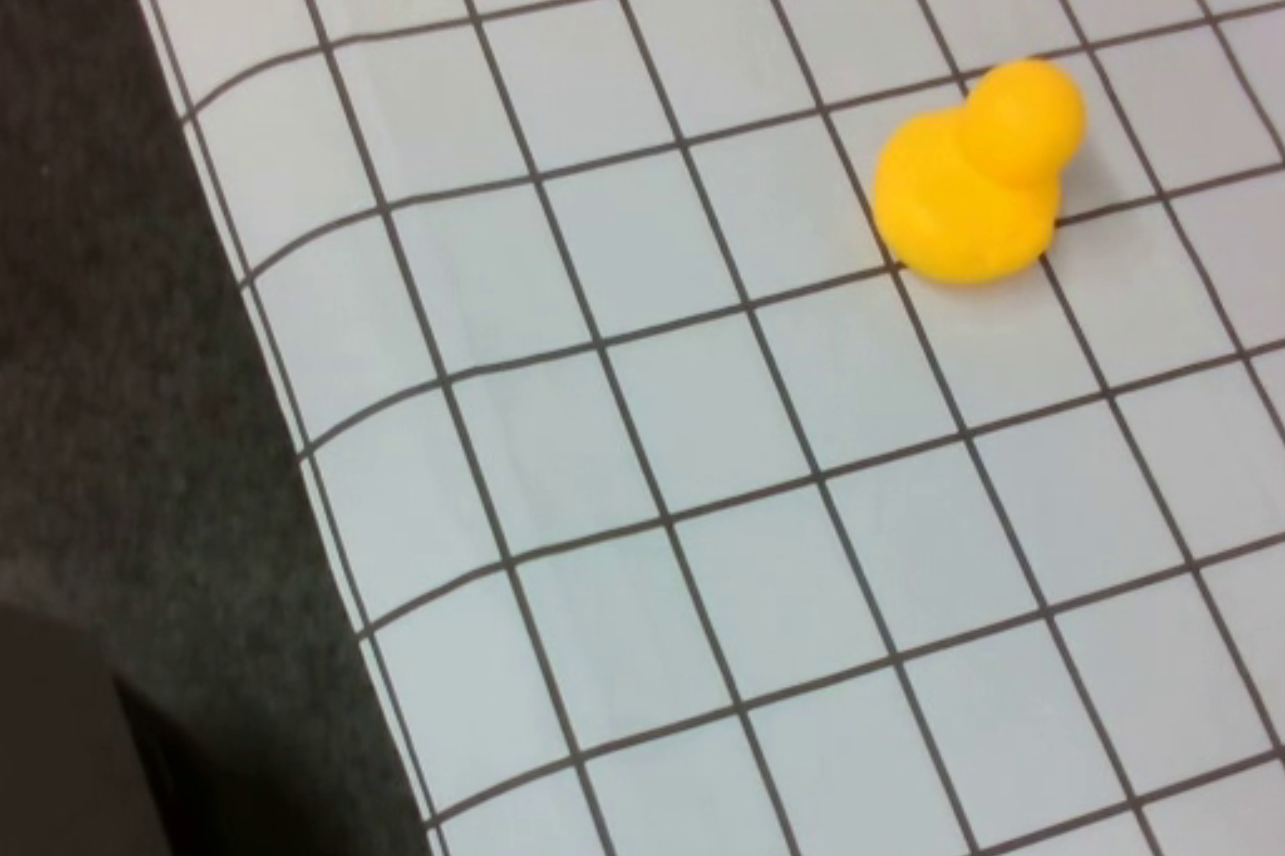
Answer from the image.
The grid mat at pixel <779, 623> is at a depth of 36 centimeters.
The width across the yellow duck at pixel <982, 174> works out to 4 centimeters.
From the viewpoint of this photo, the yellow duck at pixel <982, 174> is 38 centimeters away.
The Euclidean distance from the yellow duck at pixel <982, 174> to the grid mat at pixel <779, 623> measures 12 centimeters.
